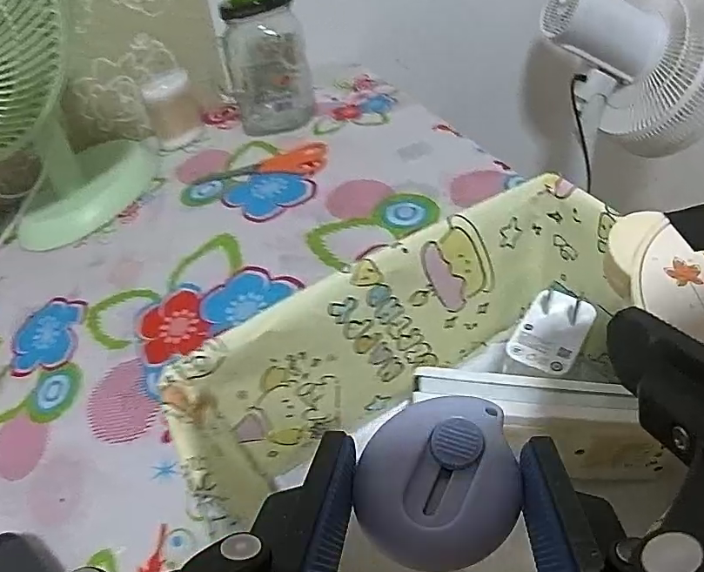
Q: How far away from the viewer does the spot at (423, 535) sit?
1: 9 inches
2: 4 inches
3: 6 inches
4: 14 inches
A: 2
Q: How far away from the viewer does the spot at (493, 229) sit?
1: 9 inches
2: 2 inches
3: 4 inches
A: 1
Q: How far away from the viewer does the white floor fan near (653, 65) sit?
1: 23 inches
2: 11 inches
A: 1
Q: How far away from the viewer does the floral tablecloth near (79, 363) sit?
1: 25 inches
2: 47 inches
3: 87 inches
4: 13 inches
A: 4
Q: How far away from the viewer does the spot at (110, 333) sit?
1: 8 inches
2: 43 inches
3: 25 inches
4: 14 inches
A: 4
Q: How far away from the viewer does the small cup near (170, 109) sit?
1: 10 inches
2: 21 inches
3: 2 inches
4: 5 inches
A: 2
